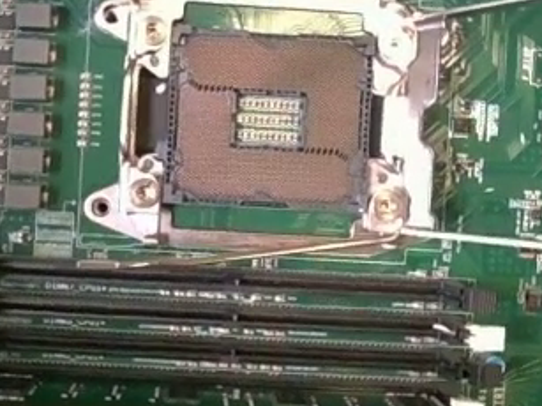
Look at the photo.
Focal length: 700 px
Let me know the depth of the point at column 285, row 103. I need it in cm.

20.6

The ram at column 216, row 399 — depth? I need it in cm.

19.1

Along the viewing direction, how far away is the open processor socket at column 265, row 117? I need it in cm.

20.5

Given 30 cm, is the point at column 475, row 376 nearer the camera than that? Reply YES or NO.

YES.

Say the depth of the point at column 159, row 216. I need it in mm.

202

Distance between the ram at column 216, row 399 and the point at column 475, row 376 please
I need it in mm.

71

